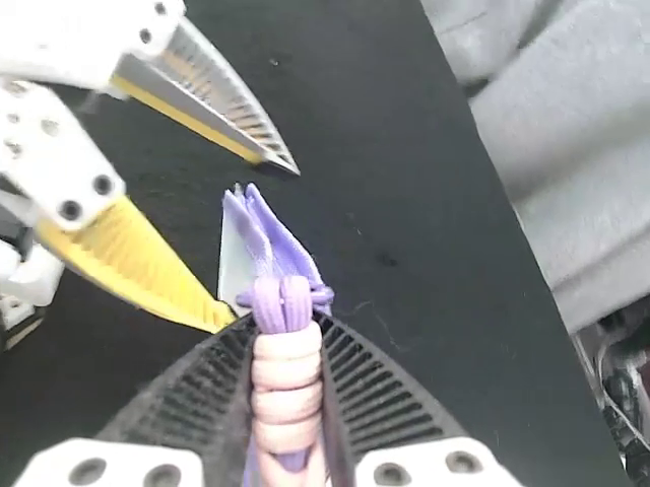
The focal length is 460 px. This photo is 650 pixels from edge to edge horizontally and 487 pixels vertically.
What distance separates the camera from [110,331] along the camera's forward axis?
0.935 ft

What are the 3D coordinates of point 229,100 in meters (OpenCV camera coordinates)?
(-0.033, -0.050, 0.168)

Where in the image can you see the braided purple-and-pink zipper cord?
(287, 374)

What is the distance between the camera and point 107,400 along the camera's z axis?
0.270 meters

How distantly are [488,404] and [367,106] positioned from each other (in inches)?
10.84

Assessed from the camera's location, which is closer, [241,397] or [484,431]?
[241,397]

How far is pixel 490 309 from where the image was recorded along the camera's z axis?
397mm

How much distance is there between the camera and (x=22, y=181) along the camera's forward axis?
0.105 meters

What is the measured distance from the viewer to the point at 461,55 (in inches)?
22.72

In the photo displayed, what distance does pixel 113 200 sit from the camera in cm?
12.3

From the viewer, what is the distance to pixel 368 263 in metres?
0.366

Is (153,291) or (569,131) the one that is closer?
(153,291)

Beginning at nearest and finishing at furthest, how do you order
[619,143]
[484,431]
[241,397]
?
[241,397]
[484,431]
[619,143]

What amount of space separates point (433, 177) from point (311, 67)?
149 millimetres

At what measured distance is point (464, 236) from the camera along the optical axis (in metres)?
0.415

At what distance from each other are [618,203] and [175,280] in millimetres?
591

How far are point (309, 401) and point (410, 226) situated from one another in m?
0.304

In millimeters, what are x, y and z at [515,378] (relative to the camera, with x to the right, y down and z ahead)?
(163, 116, 383)
